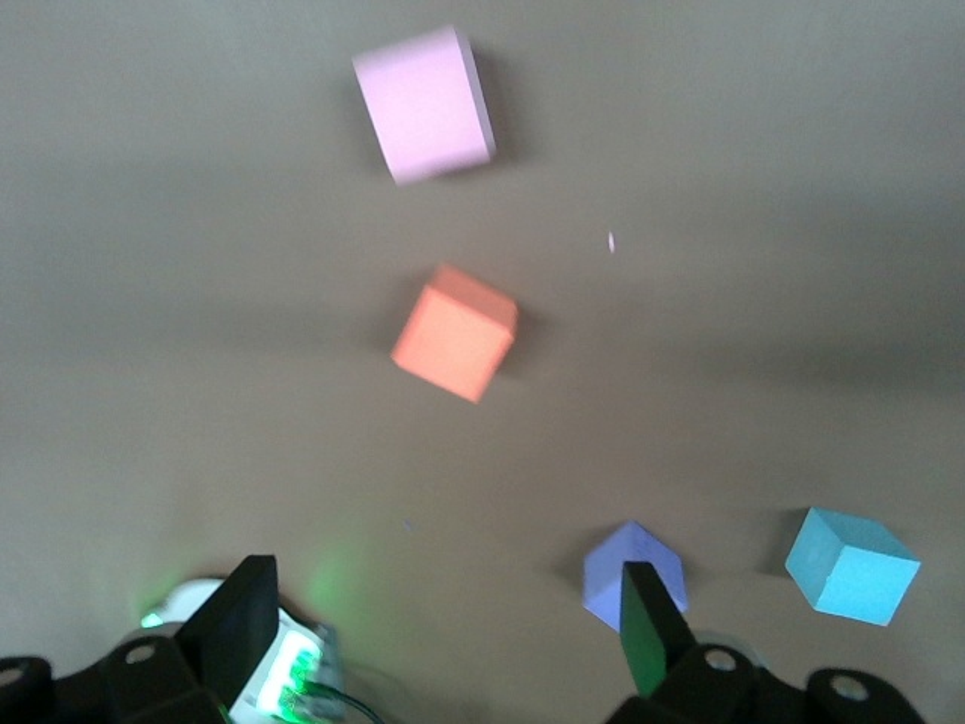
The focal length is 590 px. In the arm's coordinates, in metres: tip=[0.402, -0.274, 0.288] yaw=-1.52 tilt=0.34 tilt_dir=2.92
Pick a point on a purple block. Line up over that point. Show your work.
Purple block: pixel (631, 543)
Where the gripper would land: (508, 291)
Offset right in the picture ≈ 0.102 m
Offset up in the picture ≈ -0.212 m
Picture right, in the arm's axes = (cos(yaw), sin(yaw)) = (cos(-1.52), sin(-1.52)) = (0.051, -0.999)
Picture up, in the arm's axes = (-sin(yaw), cos(yaw)) = (0.999, 0.051)
Move = offset right × picture right + offset up × picture up = 0.102 × (0.051, -0.999) + (-0.212) × (0.999, 0.051) = (-0.207, -0.113) m
Goal = tip + move = (0.402, -0.274) + (-0.207, -0.113) = (0.195, -0.387) m
Distance to move = √((-0.207)² + (-0.113)²) = 0.236 m
Lined up before moving (within 0.02 m)? 0.236 ≥ 0.02, so no
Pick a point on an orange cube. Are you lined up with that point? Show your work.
Orange cube: pixel (454, 343)
Where the gripper would land: (508, 291)
Offset right in the picture ≈ -0.033 m
Offset up in the picture ≈ -0.018 m
Picture right, in the arm's axes = (cos(yaw), sin(yaw)) = (cos(-1.52), sin(-1.52)) = (0.051, -0.999)
Picture up, in the arm's axes = (-sin(yaw), cos(yaw)) = (0.999, 0.051)
Move = offset right × picture right + offset up × picture up = -0.033 × (0.051, -0.999) + (-0.018) × (0.999, 0.051) = (-0.020, 0.032) m
Goal = tip + move = (0.402, -0.274) + (-0.020, 0.032) = (0.382, -0.242) m
Distance to move = √((-0.020)² + 0.032²) = 0.038 m
Lined up (within 0.02 m)? 0.038 ≥ 0.02, so no
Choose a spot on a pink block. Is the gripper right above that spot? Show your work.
Pink block: pixel (419, 83)
Where the gripper would land: (508, 291)
Offset right in the picture ≈ -0.044 m
Offset up in the picture ≈ 0.137 m
Picture right, in the arm's axes = (cos(yaw), sin(yaw)) = (cos(-1.52), sin(-1.52)) = (0.051, -0.999)
Picture up, in the arm's axes = (-sin(yaw), cos(yaw)) = (0.999, 0.051)
Move = offset right × picture right + offset up × picture up = -0.044 × (0.051, -0.999) + 0.137 × (0.999, 0.051) = (0.135, 0.051) m
Goal = tip + move = (0.402, -0.274) + (0.135, 0.051) = (0.537, -0.223) m
Distance to move = √(0.135² + 0.051²) = 0.144 m
Lined up (within 0.02 m)? 0.144 ≥ 0.02, so no
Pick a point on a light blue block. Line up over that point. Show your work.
Light blue block: pixel (852, 569)
Where the gripper would land: (508, 291)
Offset right in the picture ≈ 0.262 m
Offset up in the picture ≈ -0.201 m
Picture right, in the arm's axes = (cos(yaw), sin(yaw)) = (cos(-1.52), sin(-1.52)) = (0.051, -0.999)
Picture up, in the arm's axes = (-sin(yaw), cos(yaw)) = (0.999, 0.051)
Move = offset right × picture right + offset up × picture up = 0.262 × (0.051, -0.999) + (-0.201) × (0.999, 0.051) = (-0.187, -0.272) m
Goal = tip + move = (0.402, -0.274) + (-0.187, -0.272) = (0.215, -0.546) m
Distance to move = √((-0.187)² + (-0.272)²) = 0.330 m
Lined up before moving (within 0.02 m)? 0.330 ≥ 0.02, so no
